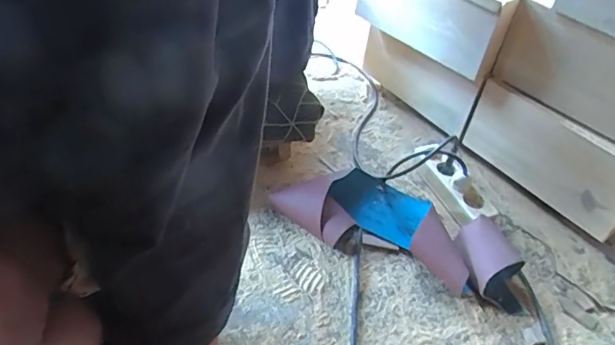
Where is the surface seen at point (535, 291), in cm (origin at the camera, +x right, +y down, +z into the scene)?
(34.9, 18.2, 74.2)

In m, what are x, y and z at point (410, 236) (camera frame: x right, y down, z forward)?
(0.164, 0.102, 0.774)

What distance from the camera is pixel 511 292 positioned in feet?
2.370

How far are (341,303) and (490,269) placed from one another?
228 mm

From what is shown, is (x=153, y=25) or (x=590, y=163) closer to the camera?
(x=153, y=25)

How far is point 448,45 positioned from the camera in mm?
869

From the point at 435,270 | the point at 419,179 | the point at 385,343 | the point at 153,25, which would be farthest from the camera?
the point at 419,179

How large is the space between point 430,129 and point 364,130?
0.140 metres

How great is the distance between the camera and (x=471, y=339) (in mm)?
669

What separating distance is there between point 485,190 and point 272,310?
454mm

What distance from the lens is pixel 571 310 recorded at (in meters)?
0.717

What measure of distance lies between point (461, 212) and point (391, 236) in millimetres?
135

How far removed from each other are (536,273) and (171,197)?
698 millimetres

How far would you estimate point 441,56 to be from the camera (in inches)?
34.93

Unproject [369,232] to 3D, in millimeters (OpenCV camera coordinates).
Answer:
(101, 98, 787)

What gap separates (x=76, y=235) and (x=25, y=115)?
7.0cm

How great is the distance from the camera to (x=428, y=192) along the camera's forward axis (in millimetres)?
877

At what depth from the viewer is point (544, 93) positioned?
780 millimetres

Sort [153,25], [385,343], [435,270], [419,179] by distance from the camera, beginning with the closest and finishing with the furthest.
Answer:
[153,25] < [385,343] < [435,270] < [419,179]

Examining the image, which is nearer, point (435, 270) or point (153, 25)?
point (153, 25)

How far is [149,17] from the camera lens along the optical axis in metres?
0.207

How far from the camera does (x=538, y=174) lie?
2.766ft

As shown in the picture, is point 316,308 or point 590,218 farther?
point 590,218
